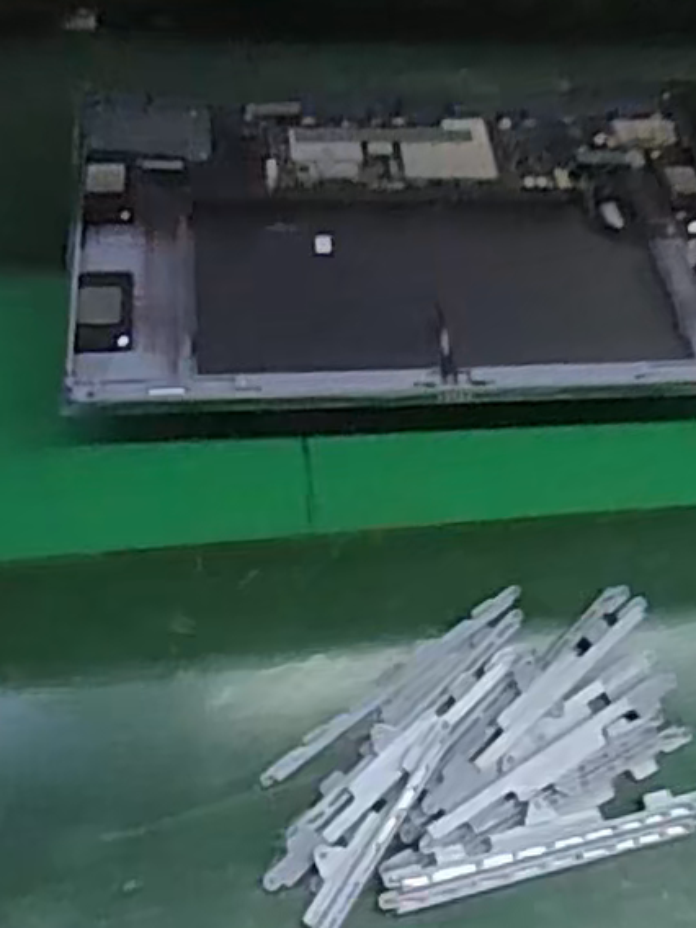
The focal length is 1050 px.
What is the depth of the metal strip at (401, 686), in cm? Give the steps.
Endpoints: (259, 782), (512, 608)
True size ≈ 9.1 cm
Apparent size = √((512 − 259)² + (782 − 608)²) = 307 px
Distance = focal length × true size / apparent size = 1050 × 9.1 / 307 = 31.1 cm
